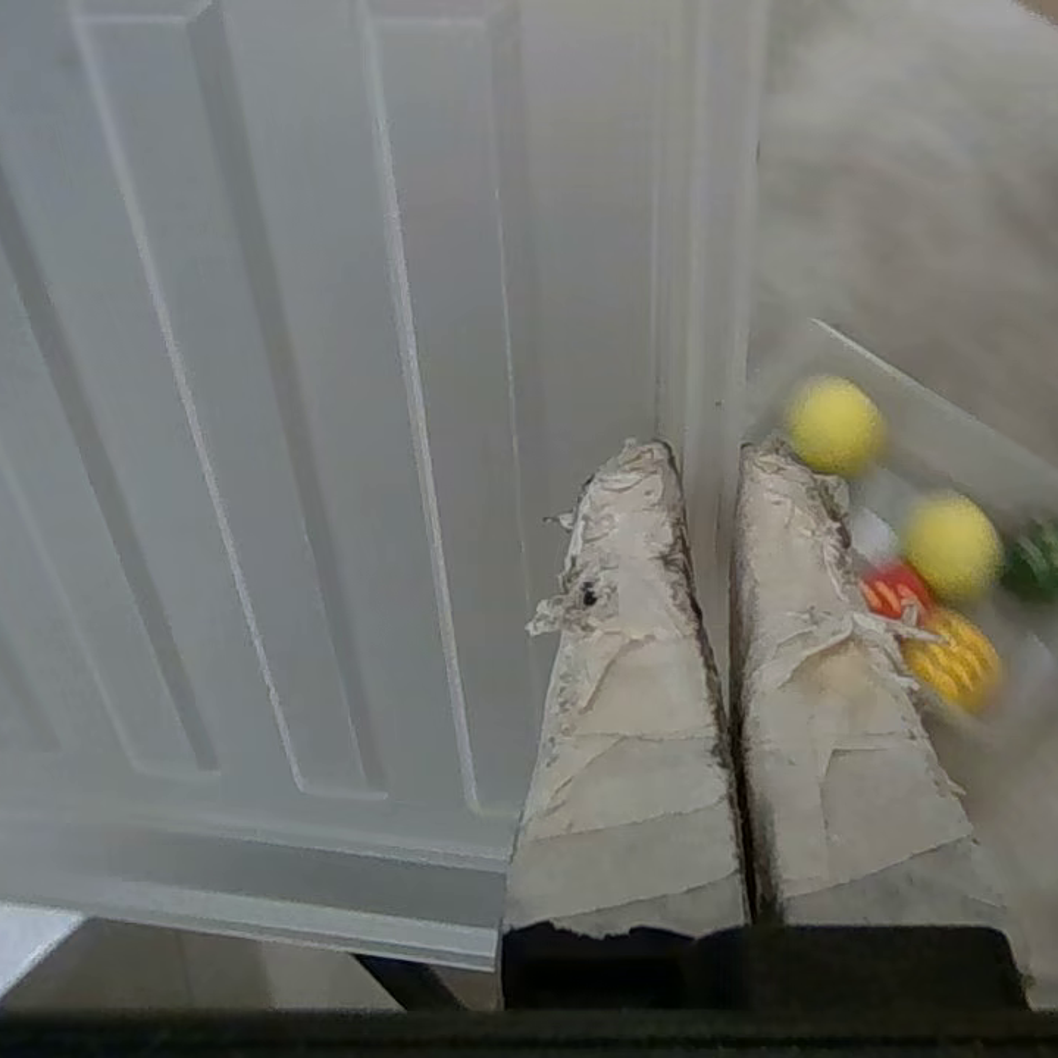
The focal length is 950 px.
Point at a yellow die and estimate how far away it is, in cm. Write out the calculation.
Position in the image: (952, 660)
Edges: (931, 688), (984, 635)
Span in pixels = √((984 − 931)² + (688 − 635)²) = 75 px
Physical span ≈ 4.9 cm
Distance from the camera = focal length × physical span ÷ span in pixels = 950 × 4.9 ÷ 75 = 62.1 cm
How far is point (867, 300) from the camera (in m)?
0.76
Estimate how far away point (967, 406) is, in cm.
72.6
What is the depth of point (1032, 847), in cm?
62.2
